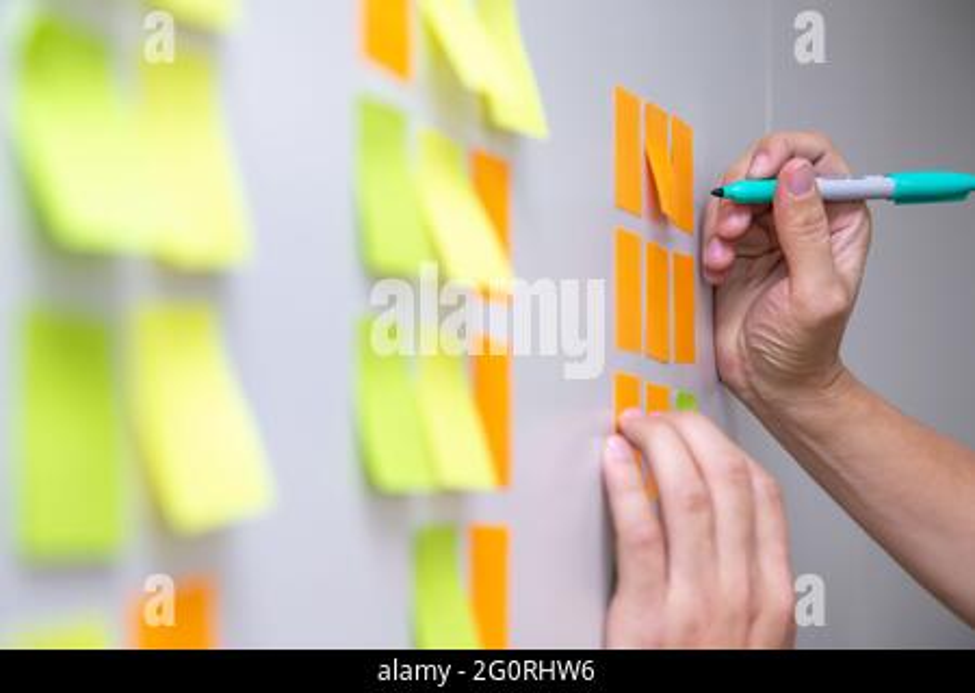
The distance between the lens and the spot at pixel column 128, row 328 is 0.577 m.
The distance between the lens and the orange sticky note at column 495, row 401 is 0.733 m.
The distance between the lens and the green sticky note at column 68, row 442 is 0.558 m.
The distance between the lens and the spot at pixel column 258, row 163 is 0.624 m.
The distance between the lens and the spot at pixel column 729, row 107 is 0.992 m.
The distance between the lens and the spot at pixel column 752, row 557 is 0.852 m.
